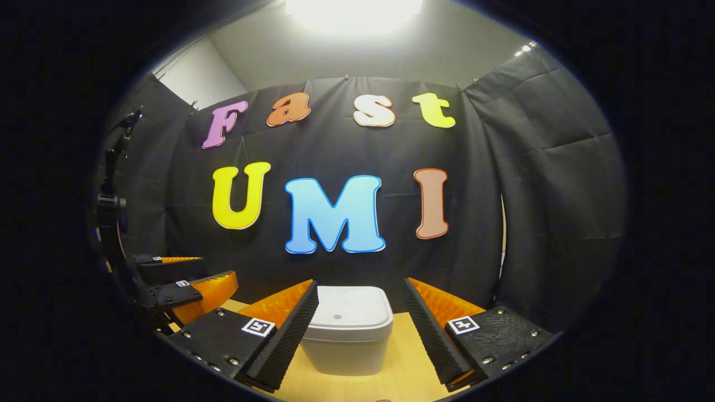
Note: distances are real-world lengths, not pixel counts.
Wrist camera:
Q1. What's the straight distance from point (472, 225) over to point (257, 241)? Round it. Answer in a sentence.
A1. The distance from point (472, 225) to point (257, 241) is 84 cm.

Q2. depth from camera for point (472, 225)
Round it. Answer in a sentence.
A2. In this image, the depth of point (472, 225) is roughly 62 cm.

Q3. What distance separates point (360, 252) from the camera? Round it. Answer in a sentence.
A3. The camera sees point (360, 252) at a depth of 59 cm.

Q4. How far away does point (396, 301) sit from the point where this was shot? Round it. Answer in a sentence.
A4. Relative to the camera, point (396, 301) sits at a depth of 61 cm.

